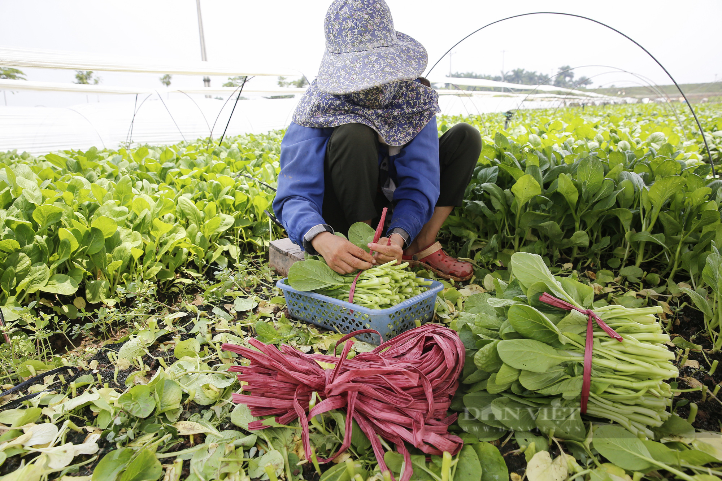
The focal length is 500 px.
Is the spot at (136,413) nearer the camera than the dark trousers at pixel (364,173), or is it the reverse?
spot at (136,413)
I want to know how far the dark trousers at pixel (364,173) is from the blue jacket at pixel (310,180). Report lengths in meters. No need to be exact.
0.14
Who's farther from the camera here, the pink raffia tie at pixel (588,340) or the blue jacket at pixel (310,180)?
blue jacket
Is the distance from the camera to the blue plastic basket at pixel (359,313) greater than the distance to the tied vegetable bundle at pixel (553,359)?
Yes.
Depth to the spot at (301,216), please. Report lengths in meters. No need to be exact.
1.23
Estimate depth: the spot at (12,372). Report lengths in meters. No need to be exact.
1.08
